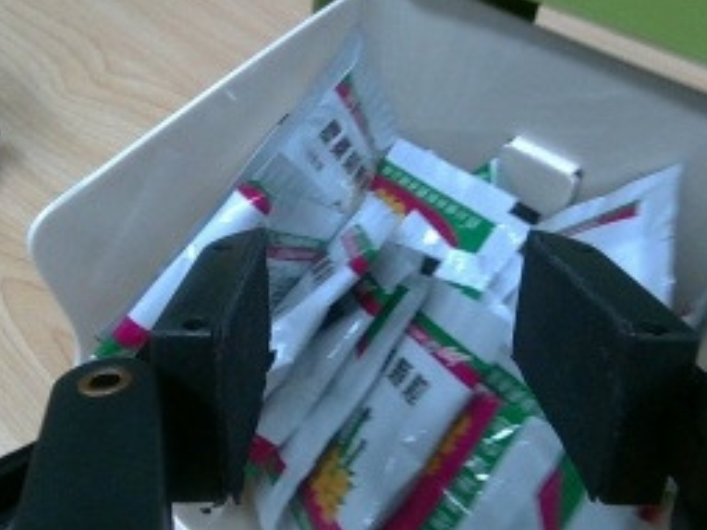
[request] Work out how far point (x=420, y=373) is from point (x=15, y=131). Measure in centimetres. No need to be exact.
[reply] 27 centimetres.
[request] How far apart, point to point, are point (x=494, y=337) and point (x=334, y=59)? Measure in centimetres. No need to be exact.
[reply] 9 centimetres.
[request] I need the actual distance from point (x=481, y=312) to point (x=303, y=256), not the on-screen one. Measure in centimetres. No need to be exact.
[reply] 5 centimetres.
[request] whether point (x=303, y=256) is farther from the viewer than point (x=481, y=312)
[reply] Yes.
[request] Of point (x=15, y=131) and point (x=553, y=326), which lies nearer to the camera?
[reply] Point (x=553, y=326).
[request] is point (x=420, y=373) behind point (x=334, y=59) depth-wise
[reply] No.
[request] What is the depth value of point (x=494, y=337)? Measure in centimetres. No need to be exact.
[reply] 14 centimetres.
